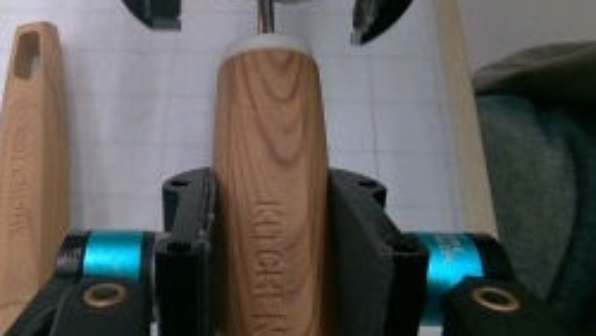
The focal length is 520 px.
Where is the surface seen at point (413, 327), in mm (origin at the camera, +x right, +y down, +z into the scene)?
(15, 22, 72)

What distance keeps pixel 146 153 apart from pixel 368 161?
0.075 metres

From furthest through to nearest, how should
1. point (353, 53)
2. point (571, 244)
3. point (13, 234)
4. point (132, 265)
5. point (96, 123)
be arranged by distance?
1. point (571, 244)
2. point (353, 53)
3. point (96, 123)
4. point (13, 234)
5. point (132, 265)

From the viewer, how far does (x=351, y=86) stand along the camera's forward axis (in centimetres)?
19.2

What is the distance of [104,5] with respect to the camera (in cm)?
19.8

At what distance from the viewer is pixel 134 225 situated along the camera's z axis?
16.1 centimetres

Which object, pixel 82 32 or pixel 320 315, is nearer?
pixel 320 315

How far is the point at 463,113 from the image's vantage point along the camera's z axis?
0.194 metres

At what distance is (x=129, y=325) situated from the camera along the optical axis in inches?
2.29

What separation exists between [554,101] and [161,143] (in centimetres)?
25.6

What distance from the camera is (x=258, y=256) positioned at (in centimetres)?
7.8

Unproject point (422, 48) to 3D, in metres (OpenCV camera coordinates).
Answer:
(0.045, -0.044, 0.202)

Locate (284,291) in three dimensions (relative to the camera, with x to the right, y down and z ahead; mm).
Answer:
(-2, 18, 76)

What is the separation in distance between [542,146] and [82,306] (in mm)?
284

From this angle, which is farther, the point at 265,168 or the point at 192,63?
the point at 192,63

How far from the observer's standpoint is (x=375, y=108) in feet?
0.619

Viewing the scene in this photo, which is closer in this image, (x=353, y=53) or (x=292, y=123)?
(x=292, y=123)

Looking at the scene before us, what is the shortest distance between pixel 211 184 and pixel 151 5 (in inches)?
1.45

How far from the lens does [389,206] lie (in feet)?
0.567

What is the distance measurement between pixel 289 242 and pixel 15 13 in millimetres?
175

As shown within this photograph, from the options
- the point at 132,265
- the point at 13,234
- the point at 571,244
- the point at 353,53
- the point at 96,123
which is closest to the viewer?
the point at 132,265

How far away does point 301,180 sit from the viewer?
0.083 metres

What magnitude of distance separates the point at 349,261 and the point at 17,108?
0.421 ft
